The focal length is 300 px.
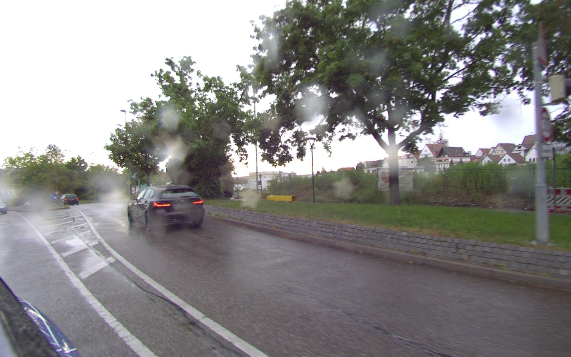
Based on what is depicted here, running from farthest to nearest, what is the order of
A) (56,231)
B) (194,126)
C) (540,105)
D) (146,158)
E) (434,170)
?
(146,158), (434,170), (194,126), (56,231), (540,105)

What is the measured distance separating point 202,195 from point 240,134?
22.5 feet

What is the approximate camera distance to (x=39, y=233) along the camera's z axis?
382 inches

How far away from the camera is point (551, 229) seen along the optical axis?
18.3ft

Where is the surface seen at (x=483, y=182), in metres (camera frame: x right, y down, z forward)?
(11.08, 0.27, 16.26)

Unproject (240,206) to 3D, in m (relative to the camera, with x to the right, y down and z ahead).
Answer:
(-1.73, 1.22, 12.71)

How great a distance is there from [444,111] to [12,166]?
9061 centimetres

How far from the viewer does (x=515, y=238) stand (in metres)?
5.39

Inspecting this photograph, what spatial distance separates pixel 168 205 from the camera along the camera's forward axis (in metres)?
8.44

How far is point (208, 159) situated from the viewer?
51.9ft

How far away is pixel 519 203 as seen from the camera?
586 inches

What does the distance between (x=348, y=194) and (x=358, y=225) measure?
35.9 feet

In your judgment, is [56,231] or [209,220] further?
[56,231]

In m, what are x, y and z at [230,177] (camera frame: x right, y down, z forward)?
(-3.48, -0.01, 20.39)

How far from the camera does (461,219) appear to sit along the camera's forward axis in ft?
22.8

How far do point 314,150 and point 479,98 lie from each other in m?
8.48

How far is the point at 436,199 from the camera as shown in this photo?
16182 mm

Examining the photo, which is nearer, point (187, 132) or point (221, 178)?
point (187, 132)

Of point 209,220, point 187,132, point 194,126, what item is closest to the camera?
point 209,220

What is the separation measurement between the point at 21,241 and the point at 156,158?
21861mm

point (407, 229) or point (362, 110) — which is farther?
point (362, 110)

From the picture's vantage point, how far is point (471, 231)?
5981 millimetres

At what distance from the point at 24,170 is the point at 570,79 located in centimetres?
9202
